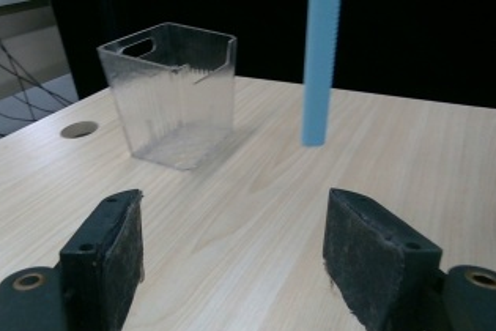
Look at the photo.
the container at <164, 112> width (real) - 12.3 centimetres
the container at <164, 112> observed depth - 31.3 centimetres
